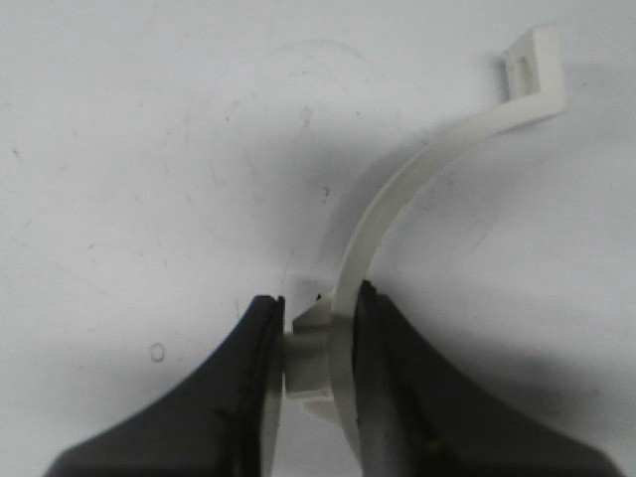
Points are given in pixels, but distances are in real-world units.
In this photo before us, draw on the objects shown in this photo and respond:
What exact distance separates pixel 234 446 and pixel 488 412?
0.036 meters

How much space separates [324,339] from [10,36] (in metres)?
0.128

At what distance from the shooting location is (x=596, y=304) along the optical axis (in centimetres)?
14.4

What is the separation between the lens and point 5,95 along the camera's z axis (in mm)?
147

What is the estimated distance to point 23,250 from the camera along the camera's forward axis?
149 mm

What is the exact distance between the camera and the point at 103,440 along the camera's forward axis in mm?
61

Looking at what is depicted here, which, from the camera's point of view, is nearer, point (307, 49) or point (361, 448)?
point (361, 448)

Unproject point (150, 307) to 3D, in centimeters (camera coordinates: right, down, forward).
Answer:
(-5.1, 2.8, 14.8)

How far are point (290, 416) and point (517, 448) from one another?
99mm

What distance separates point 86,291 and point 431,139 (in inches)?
4.45

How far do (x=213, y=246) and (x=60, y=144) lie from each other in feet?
0.180

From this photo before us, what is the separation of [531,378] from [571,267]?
0.114 feet

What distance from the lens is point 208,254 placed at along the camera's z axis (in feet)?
0.481

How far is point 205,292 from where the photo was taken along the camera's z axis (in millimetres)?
147

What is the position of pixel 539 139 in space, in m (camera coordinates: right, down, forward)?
(0.064, -0.022, 0.143)

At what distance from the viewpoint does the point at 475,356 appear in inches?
5.74

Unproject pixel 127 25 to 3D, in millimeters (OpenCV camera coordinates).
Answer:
(-56, -56, 144)

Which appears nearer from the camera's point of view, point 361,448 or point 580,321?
point 361,448

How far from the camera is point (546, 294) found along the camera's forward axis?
14.4 centimetres

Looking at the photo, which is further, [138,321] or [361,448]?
[138,321]

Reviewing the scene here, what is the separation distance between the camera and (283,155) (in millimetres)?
145
